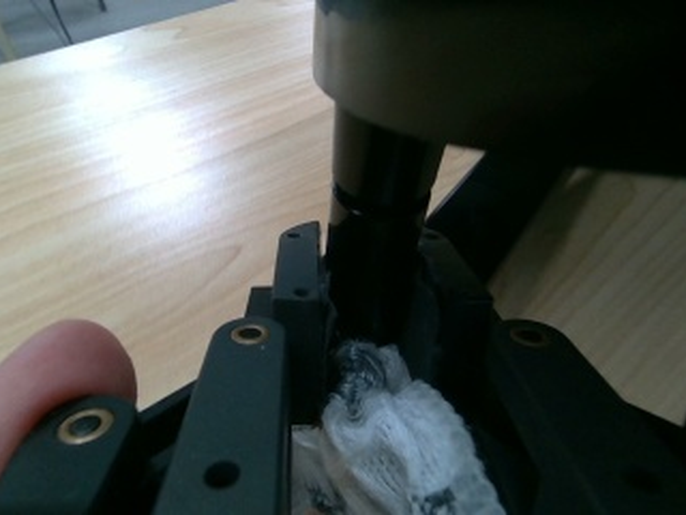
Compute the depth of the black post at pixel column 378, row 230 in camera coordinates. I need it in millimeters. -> It's 83 mm away.
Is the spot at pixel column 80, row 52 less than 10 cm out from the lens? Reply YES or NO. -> NO.
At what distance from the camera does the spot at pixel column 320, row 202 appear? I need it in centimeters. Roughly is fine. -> 18 cm.
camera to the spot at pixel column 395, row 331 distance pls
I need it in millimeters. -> Roughly 94 mm.
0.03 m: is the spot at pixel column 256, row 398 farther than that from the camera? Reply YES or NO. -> YES.
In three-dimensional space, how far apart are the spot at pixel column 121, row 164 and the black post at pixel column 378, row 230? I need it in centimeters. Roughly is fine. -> Best guess: 15 cm.
